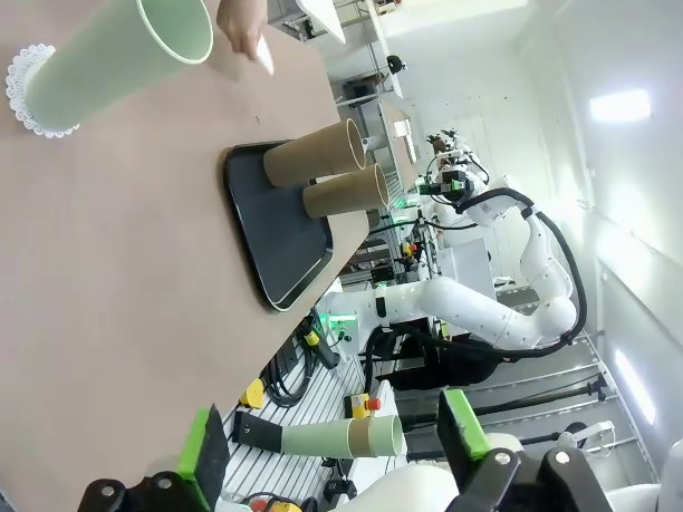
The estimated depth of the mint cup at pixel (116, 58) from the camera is 21.6 cm.
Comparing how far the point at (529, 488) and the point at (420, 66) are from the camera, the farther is the point at (420, 66).
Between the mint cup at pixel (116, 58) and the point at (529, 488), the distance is 30.5 cm.
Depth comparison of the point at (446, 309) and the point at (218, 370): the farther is the point at (446, 309).
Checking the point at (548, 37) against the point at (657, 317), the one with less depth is the point at (657, 317).
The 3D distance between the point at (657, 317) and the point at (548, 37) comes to 318.6 cm.
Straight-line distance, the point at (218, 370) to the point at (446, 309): 71.7 cm.
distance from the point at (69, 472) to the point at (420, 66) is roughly 543.5 cm
